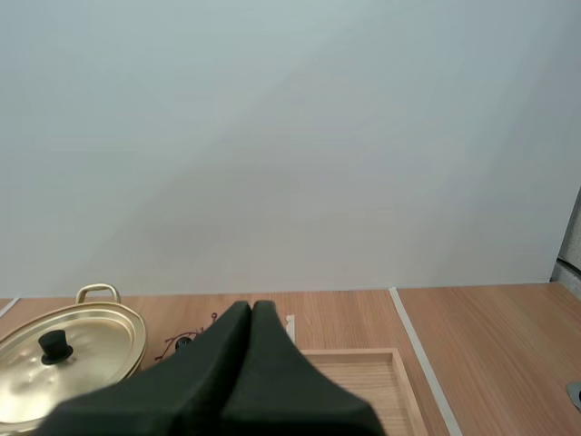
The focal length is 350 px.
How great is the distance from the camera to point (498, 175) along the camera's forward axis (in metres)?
0.48

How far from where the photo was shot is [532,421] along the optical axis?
35.1 centimetres

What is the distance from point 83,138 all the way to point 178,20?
19.7 centimetres

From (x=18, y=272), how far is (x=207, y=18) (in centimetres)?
48.3

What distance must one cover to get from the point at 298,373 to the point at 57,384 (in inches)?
14.15

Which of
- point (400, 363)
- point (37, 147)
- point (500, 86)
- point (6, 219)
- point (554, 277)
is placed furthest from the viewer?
point (554, 277)

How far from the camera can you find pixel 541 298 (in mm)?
524

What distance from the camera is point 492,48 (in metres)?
0.41

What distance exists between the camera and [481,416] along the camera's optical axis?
357mm

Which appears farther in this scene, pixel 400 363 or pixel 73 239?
pixel 73 239

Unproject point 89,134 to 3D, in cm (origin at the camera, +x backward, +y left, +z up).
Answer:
(-45.6, 26.6, 11.3)

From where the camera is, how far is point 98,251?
0.53 metres

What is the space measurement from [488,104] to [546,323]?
304 mm

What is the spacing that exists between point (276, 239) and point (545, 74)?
1.322 ft

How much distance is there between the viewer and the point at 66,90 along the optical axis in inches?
16.96

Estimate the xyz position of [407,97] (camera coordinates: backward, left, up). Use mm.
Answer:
(-436, -142, 154)

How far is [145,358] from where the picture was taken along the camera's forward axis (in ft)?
1.46

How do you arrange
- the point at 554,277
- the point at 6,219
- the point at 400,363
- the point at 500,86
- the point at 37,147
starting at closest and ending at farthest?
the point at 400,363 < the point at 500,86 < the point at 37,147 < the point at 6,219 < the point at 554,277

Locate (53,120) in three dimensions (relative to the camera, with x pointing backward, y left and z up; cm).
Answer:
(-44.7, 30.7, 13.0)

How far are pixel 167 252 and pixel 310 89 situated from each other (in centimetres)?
31.5

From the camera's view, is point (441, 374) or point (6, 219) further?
point (6, 219)

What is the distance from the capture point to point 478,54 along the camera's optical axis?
415 mm

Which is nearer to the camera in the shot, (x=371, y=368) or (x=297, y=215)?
(x=371, y=368)
